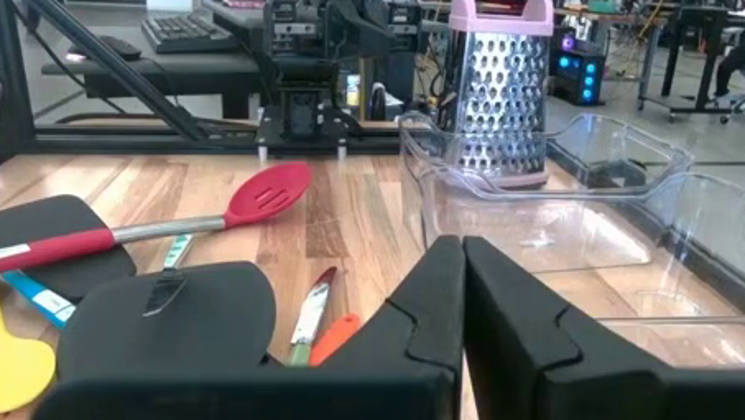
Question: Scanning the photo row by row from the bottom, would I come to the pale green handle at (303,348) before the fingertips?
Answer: Yes

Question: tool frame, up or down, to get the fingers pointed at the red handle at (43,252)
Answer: down

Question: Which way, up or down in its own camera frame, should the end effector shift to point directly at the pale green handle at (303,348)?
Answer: down

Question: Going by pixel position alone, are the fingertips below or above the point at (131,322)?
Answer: Above

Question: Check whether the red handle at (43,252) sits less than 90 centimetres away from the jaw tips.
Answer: Yes

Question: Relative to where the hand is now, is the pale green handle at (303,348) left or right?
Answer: left

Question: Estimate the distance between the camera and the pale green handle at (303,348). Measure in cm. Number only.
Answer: 35.6

